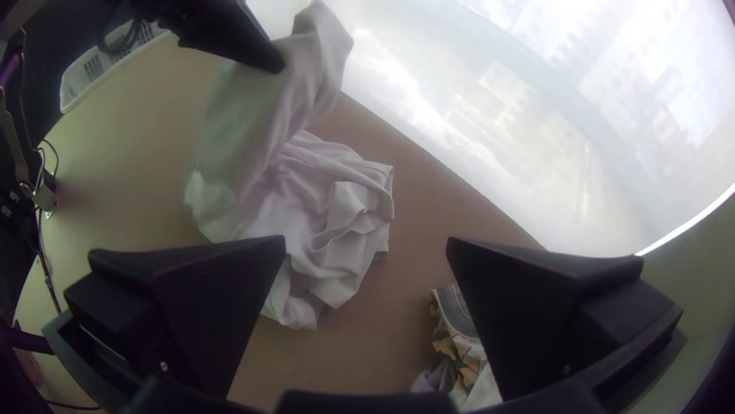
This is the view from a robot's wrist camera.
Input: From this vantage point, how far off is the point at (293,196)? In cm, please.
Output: 32.8
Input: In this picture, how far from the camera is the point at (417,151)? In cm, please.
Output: 49.1
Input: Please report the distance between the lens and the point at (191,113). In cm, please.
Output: 42.4
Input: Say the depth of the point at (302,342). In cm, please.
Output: 28.8
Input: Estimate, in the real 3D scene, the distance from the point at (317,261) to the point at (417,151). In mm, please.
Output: 283
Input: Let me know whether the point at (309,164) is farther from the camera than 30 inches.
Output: Nope
